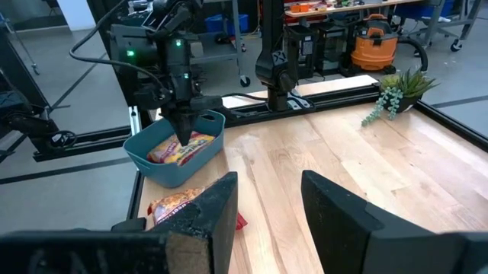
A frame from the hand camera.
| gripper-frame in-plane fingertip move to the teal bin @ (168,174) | 6.2 in to the left / 6.8 in down |
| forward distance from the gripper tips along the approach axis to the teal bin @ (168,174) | 12.7 in |
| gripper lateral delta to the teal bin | 6.2 in to the left |
